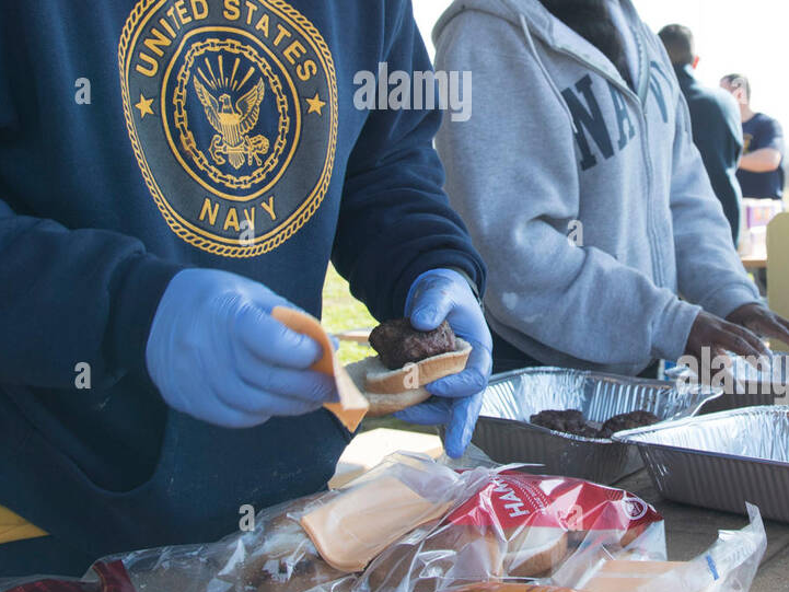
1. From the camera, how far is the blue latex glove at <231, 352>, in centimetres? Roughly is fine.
Approximately 105 cm.
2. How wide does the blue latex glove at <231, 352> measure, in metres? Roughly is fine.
Approximately 0.11 m.
